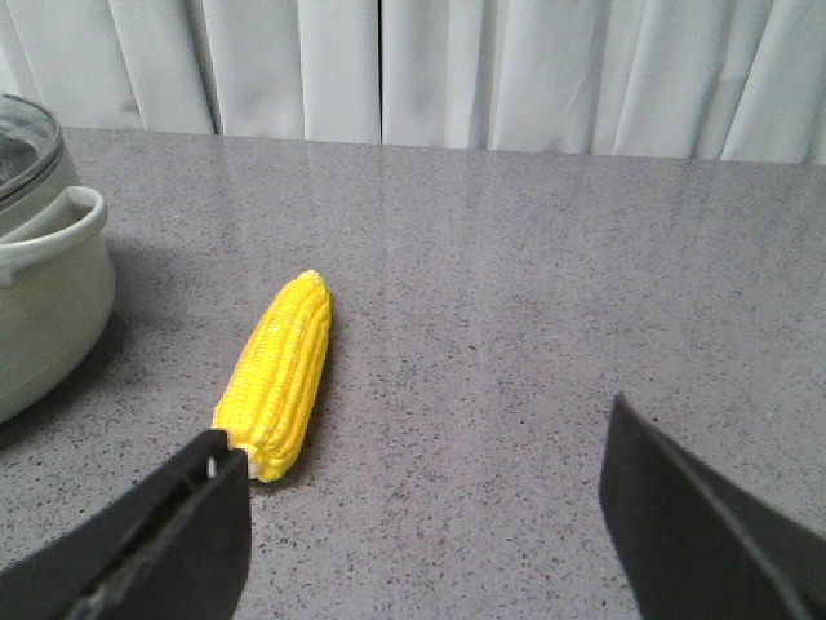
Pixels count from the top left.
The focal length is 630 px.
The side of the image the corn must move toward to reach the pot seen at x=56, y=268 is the left.
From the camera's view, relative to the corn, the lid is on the left.
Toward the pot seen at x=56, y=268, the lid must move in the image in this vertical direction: down.
